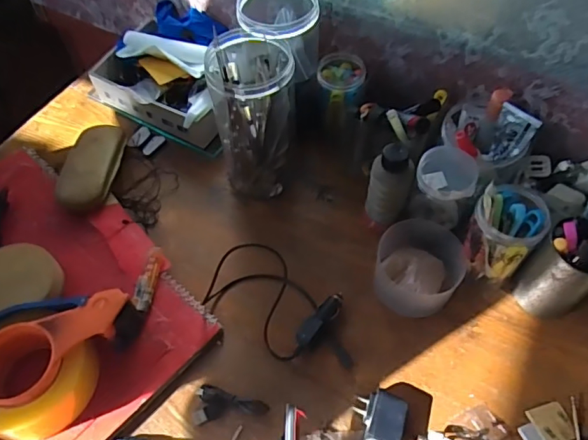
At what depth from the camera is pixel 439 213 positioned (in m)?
0.634

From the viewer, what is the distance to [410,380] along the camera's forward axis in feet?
1.746

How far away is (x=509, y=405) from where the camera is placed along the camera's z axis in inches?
20.22

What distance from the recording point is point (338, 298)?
56.8 cm

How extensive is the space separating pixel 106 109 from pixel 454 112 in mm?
518

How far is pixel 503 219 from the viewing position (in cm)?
52.4

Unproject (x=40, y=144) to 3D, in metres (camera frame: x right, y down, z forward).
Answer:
(-0.369, -0.111, 0.723)

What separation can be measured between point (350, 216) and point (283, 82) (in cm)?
20.8

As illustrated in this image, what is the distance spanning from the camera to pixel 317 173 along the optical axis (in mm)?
683

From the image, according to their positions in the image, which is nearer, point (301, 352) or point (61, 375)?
point (61, 375)

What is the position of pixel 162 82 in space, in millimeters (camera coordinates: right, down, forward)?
(-189, -198, 714)

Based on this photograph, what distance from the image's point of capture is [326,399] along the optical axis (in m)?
0.514

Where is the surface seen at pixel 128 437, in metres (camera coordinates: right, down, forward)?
(-0.163, 0.216, 0.491)

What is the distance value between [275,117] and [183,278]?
223 mm

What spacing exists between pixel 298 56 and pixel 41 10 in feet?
1.986

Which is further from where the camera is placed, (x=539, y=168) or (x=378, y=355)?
(x=539, y=168)

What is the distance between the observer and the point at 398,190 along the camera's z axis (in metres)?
0.582

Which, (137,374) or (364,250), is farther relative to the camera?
(364,250)

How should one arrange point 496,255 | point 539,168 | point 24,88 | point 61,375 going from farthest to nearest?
1. point 24,88
2. point 539,168
3. point 496,255
4. point 61,375

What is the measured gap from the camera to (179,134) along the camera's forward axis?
2.334ft

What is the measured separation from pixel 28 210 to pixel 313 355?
40.9 cm

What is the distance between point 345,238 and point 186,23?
39.3cm

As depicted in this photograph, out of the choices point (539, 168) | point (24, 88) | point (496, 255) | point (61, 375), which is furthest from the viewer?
point (24, 88)
